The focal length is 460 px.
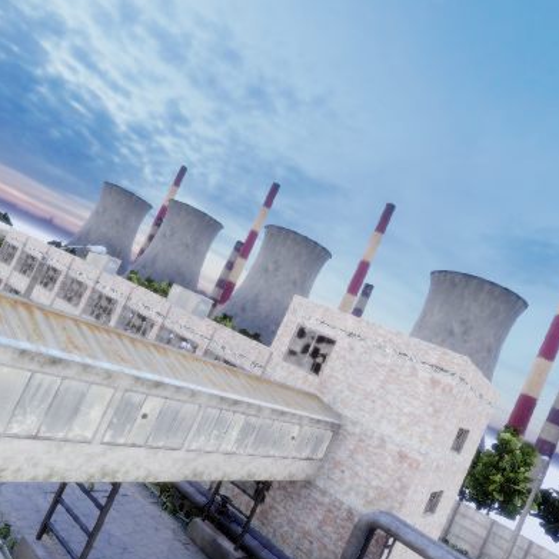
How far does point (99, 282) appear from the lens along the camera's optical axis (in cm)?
3551

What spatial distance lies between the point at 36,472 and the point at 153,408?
6918 millimetres

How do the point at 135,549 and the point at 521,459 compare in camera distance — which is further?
the point at 521,459

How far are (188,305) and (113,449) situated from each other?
24.5m

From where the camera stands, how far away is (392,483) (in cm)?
1911

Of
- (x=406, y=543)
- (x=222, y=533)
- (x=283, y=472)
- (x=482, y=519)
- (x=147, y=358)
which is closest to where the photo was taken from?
(x=147, y=358)

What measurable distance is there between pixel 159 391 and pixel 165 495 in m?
13.3

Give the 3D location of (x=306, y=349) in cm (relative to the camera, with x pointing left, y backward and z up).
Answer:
(-162, -2724, -437)

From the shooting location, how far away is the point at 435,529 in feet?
82.1

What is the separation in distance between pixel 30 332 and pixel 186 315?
64.9 ft

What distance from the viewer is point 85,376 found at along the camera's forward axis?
1033cm

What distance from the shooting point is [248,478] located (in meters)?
16.5

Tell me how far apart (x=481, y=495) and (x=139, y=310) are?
33108 mm

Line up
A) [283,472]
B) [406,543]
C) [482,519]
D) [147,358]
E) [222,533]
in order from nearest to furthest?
[147,358] < [406,543] < [283,472] < [222,533] < [482,519]

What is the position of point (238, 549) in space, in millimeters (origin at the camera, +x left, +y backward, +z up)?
(1778, -18635, -11652)

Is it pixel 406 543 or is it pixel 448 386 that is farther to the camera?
pixel 448 386

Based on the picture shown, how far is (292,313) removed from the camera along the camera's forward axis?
82.0 feet

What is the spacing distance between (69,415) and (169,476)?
12.7 ft

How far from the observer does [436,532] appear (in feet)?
83.9

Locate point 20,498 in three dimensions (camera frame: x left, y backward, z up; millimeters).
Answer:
(10095, -16993, -8605)

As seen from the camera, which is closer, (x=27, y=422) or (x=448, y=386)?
(x=27, y=422)

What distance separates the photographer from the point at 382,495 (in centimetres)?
1914

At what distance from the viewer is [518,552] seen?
117 ft
